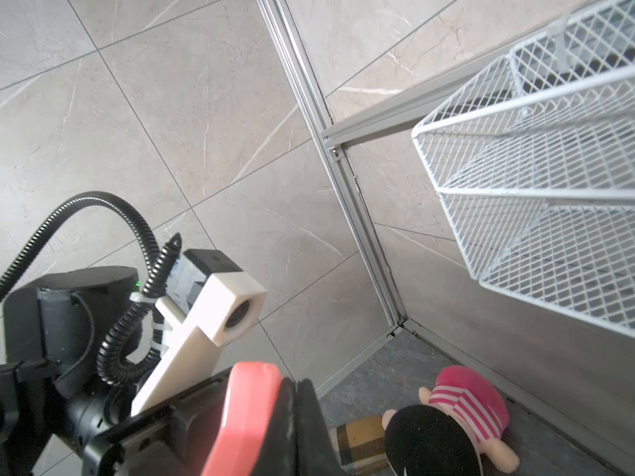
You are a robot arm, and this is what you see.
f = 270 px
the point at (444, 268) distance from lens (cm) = 43.9
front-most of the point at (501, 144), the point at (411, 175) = point at (501, 144)
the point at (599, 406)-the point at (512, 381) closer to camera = point at (599, 406)
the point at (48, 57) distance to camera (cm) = 35.3
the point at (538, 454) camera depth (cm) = 34.1
